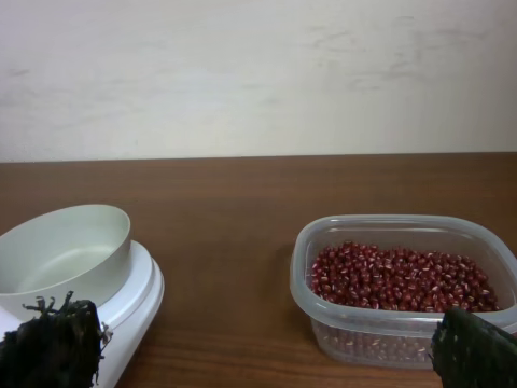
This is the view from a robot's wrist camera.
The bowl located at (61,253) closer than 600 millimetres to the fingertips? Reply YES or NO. YES
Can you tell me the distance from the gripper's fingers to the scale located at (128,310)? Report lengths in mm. approx. 235 millimetres
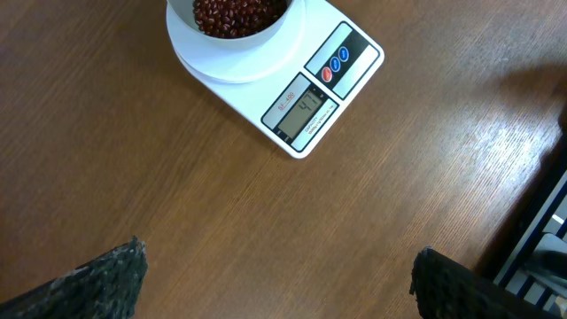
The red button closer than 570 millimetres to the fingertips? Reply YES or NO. YES
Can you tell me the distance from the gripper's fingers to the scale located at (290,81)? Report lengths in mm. approx. 239 millimetres
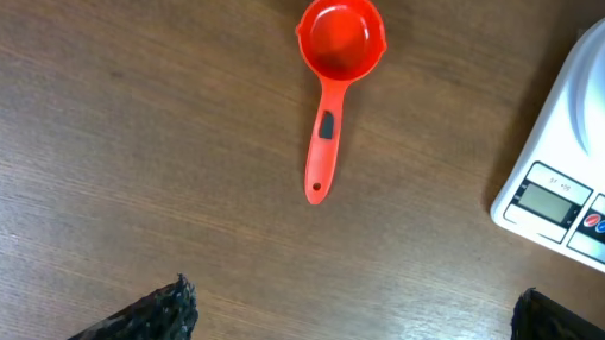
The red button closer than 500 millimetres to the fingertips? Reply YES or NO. YES
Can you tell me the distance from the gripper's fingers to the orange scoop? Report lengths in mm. approx. 226 millimetres
